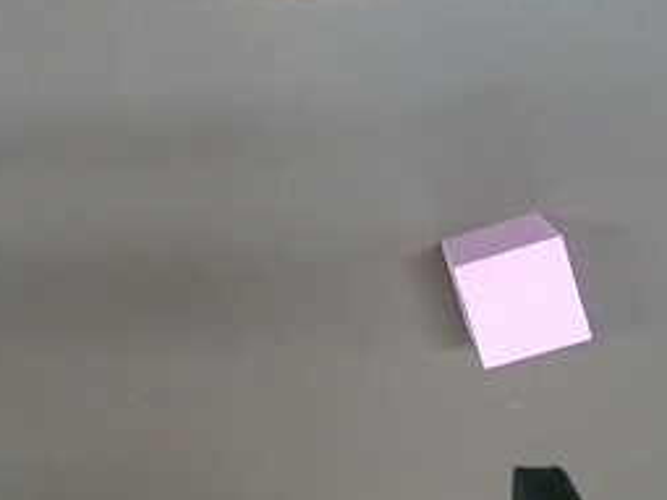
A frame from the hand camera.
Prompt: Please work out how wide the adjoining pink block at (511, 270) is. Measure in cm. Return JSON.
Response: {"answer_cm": 6.1}

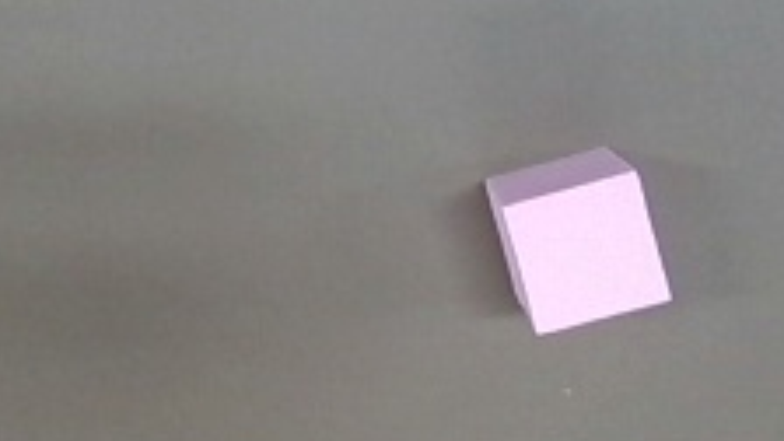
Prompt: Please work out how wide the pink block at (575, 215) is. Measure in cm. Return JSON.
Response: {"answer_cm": 6.1}

